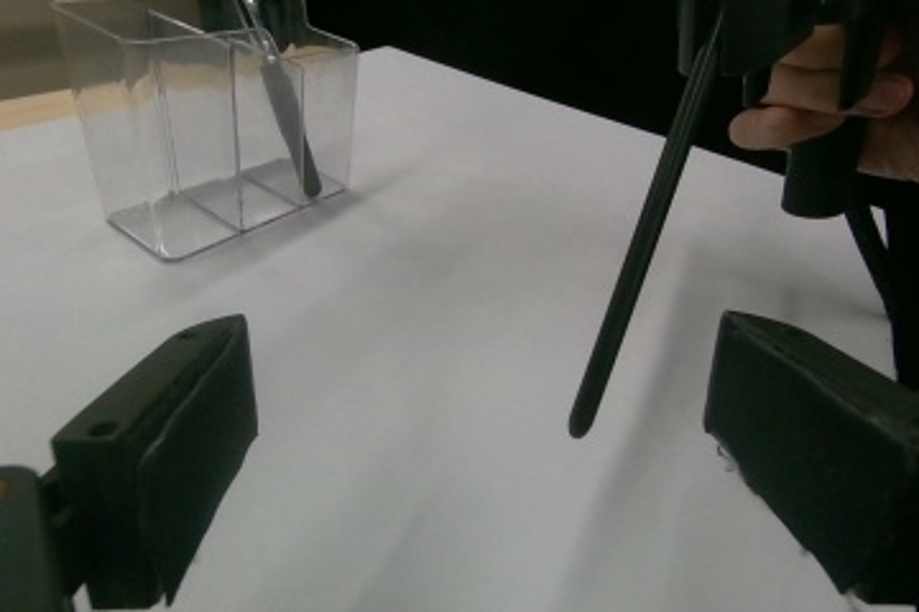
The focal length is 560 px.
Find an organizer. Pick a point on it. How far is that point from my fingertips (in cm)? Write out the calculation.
Where the fingertips would meet: at (474, 343), depth ≈ 11.4 cm
Organizer: at (213, 100), depth ≈ 23.5 cm
Ahead = object depth - fingertip depth = 23.5 - 11.4 = 12.1 cm
Right of the fingertips ≈ -10.1 cm
Down from the fingertips ≈ -9.6 cm
Straight-line distance = √(ahead² + right² + down²) = √(12.1² + (-10.1)² + (-9.6)²) = 18.5 cm
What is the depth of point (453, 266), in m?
0.29
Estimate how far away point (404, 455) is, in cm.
19.8
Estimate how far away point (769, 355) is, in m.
0.07
